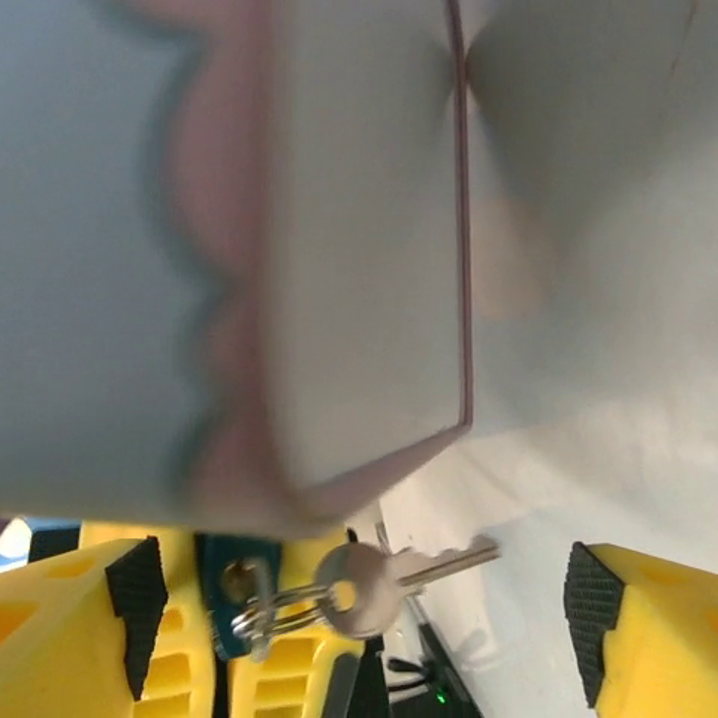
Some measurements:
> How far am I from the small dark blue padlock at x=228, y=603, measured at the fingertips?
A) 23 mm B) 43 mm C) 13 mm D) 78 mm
A) 23 mm
